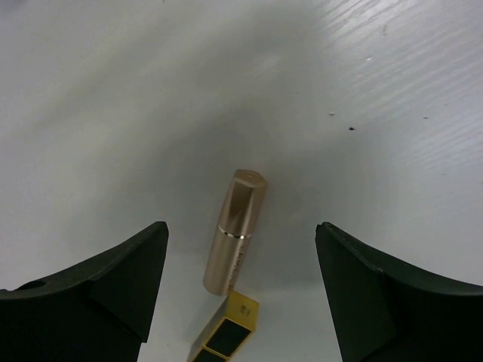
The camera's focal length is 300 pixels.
Q: Is the box at (232, 324) within 4 cm of the gripper's fingertips in a straight line?
A: no
Q: Where the rose-gold tube at (238, 215) currently is, that's where the box at (232, 324) should go; what's the move in the camera's left/right, up/down and forward/back directions? Roughly is fine.
A: right by 1 cm / up by 7 cm / back by 3 cm
